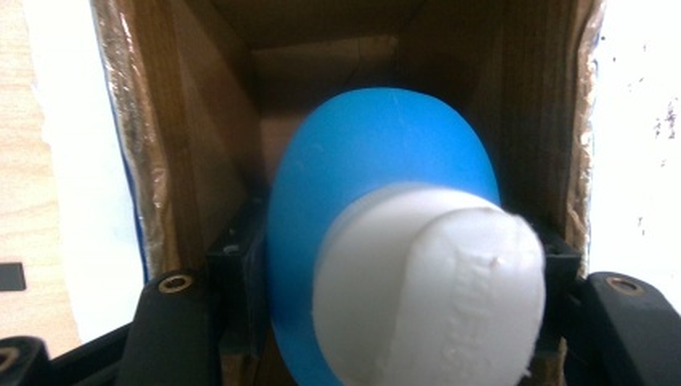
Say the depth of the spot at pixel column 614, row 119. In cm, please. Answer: 24.7 centimeters
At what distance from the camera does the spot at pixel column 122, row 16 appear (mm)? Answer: 64 millimeters
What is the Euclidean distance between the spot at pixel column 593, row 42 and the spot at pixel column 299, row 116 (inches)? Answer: 7.0 inches
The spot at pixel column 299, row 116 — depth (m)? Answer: 0.230 meters
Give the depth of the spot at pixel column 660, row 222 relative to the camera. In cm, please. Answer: 26.3 centimeters
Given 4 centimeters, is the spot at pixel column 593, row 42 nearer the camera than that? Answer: No
